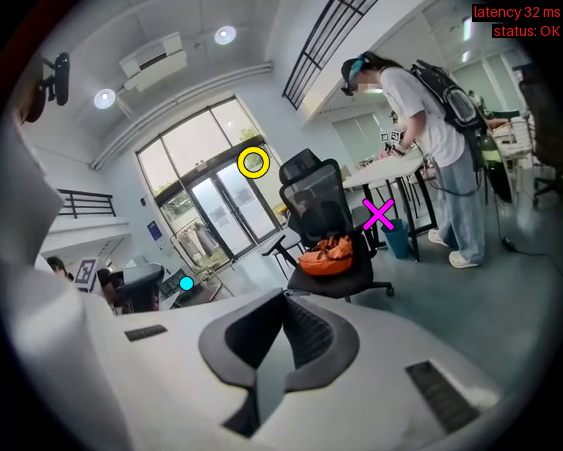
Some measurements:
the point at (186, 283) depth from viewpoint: 2.86 metres
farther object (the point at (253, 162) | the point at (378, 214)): The point at (253, 162)
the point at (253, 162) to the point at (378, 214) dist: 3.39 metres
